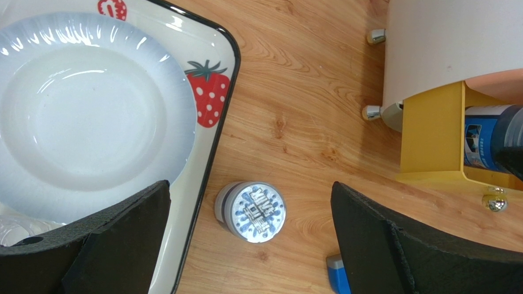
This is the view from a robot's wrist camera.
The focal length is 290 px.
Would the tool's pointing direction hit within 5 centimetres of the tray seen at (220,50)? No.
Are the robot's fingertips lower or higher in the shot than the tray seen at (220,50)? Lower.
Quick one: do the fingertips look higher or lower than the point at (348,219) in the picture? Higher.
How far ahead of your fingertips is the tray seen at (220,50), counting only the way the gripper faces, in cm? 25.4 centimetres.
